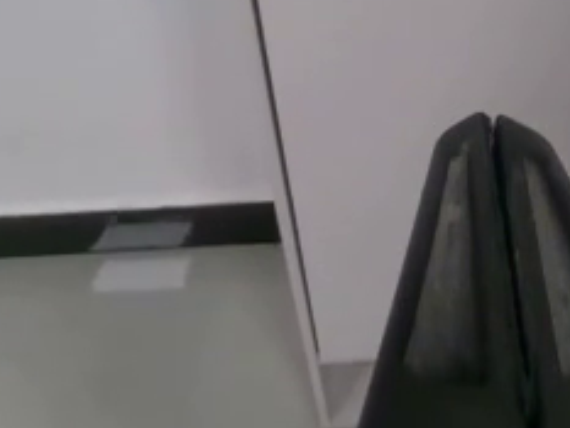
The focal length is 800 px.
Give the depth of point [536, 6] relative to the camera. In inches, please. Somewhere near 17.3 in.
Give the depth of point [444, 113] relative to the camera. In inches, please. Somewhere near 19.8 in.
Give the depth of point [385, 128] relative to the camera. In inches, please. Somewhere near 20.2 in.
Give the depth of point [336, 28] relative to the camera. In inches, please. Somewhere near 17.9 in.
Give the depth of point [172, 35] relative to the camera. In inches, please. Somewhere near 31.7 in.
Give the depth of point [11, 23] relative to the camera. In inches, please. Somewhere near 31.6 in.
